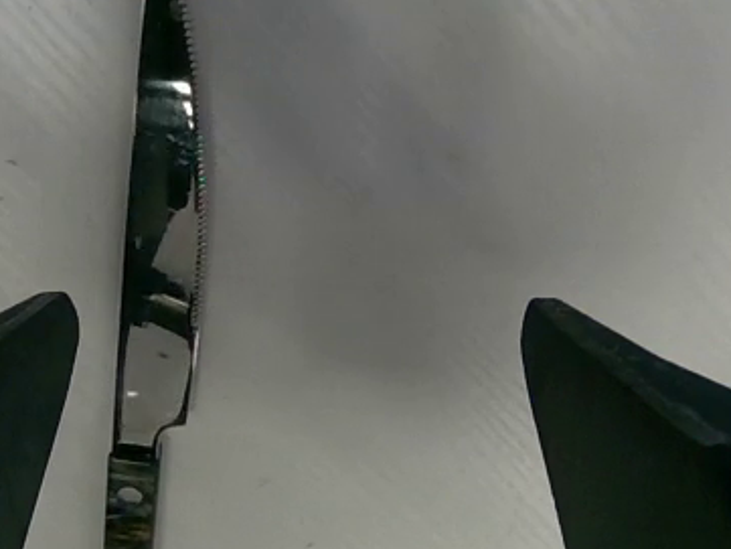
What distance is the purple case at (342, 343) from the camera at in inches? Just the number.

not visible

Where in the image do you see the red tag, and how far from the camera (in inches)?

no red tag in this image

